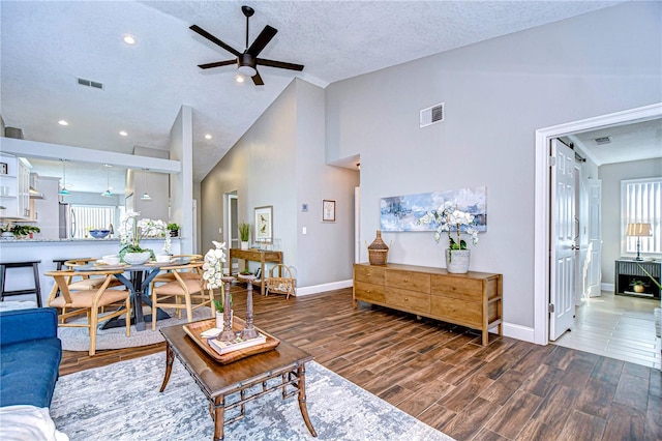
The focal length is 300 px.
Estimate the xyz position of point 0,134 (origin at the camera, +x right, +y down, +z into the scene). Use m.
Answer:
(-5.99, -1.57, 5.47)

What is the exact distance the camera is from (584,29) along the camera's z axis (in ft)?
9.25

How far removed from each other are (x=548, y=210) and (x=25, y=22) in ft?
21.5

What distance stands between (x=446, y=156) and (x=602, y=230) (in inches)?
170

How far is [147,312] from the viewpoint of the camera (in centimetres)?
432

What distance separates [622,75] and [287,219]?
4680 millimetres

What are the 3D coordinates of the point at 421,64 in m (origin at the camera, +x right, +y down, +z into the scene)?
(1.24, -2.14, 4.15)

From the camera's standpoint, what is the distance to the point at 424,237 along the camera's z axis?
413cm

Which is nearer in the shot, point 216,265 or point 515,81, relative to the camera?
point 216,265

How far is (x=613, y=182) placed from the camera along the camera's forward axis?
5.71 meters

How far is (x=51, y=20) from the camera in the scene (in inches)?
150

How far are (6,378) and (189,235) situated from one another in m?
4.35

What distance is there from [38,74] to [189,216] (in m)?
2.98

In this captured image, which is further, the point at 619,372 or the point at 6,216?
the point at 6,216

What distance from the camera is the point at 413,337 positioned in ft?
10.7

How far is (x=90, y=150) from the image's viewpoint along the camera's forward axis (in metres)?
5.01

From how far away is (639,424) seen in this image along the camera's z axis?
6.06ft

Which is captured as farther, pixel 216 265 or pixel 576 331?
pixel 576 331

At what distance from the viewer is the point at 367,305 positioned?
4.63 metres

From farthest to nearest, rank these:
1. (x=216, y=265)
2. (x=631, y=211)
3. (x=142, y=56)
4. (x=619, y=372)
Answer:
(x=631, y=211)
(x=142, y=56)
(x=619, y=372)
(x=216, y=265)

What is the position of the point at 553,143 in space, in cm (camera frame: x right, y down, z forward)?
(234, -81, 316)

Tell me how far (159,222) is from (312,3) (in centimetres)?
321

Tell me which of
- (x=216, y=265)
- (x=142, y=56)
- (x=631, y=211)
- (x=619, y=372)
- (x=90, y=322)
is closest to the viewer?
(x=216, y=265)
